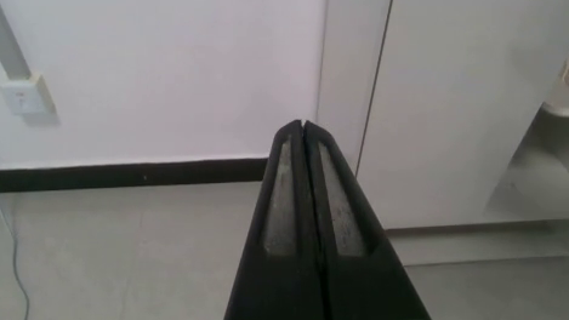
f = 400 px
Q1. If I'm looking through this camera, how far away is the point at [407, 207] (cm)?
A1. I'd say 75.1 centimeters.

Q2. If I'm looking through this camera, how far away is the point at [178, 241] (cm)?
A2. I'd say 89.8 centimeters.

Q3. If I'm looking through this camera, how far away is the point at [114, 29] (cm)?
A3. I'd say 73.7 centimeters.

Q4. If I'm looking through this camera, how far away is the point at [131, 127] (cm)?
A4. I'd say 88.0 centimeters.

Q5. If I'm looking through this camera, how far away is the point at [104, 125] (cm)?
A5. I'd say 86.6 centimeters.

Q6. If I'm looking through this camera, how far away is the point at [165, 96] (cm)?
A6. I'd say 84.4 centimeters.

